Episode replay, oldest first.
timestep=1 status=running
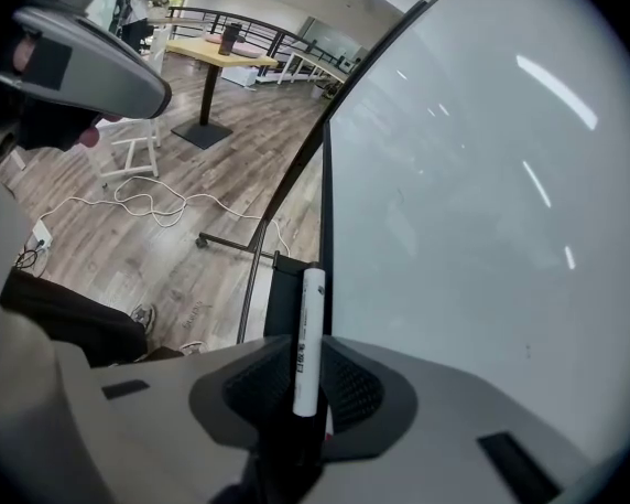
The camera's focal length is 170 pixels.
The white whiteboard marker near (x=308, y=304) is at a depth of 120 mm.
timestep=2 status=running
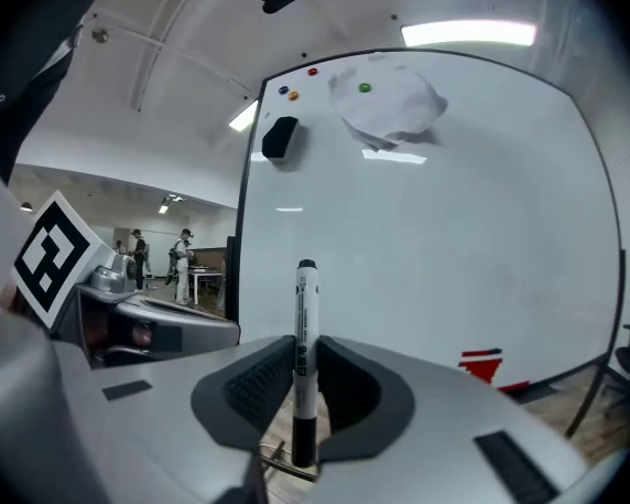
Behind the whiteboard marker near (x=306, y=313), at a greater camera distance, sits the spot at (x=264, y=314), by 230 mm.
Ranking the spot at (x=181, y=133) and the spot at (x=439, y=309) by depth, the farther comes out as the spot at (x=181, y=133).
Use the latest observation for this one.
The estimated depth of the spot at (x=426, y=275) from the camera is 259 mm.
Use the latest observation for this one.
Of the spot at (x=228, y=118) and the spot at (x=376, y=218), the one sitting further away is the spot at (x=228, y=118).
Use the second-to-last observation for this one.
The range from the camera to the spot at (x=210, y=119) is 1160 mm.
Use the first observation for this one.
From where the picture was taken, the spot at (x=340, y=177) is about 205 mm away.
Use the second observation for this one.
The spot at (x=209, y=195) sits 2691 mm from the camera.
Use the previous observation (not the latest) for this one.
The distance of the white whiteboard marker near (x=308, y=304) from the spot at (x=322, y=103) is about 4048 mm.
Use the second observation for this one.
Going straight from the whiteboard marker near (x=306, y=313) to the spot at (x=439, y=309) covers 264 mm.
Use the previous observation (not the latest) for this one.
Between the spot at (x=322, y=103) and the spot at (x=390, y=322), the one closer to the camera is the spot at (x=390, y=322).
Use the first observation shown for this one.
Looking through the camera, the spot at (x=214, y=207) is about 904 mm away.
